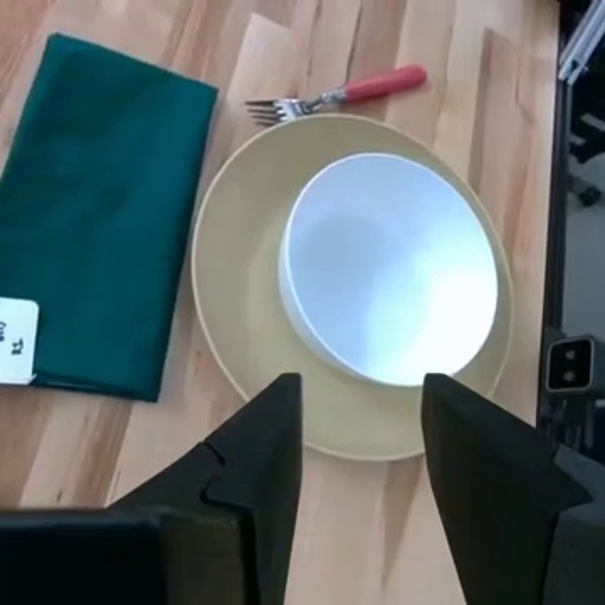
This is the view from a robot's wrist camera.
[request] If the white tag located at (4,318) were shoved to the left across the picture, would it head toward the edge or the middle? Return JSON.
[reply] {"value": "the edge"}
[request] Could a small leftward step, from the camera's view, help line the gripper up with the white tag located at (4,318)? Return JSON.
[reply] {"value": "yes"}
